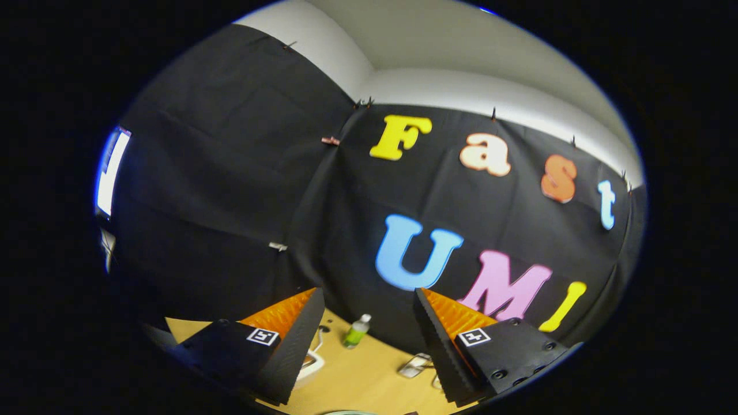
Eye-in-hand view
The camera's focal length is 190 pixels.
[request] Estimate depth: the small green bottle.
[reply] Roughly 53.1 cm.
